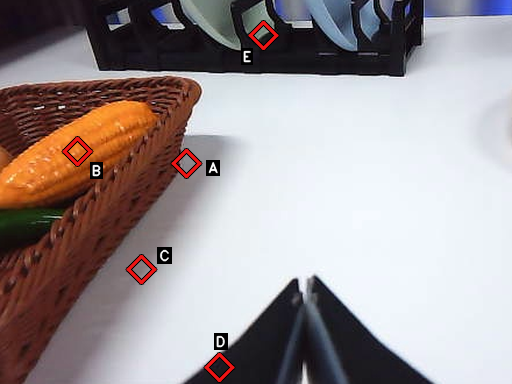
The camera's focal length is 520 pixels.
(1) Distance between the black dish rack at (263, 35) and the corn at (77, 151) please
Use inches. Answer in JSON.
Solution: {"estimate_in": 14.2}
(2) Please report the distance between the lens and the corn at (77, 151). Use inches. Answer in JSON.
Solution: {"estimate_in": 13.8}
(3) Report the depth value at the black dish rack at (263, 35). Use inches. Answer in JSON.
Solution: {"estimate_in": 25.5}
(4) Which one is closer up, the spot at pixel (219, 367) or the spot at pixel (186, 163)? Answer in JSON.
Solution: {"estimate": "spot at pixel (219, 367)"}
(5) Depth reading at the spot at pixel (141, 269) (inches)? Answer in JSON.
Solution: {"estimate_in": 12.7}
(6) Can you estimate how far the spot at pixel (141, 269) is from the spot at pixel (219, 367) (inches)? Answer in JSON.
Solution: {"estimate_in": 9.6}
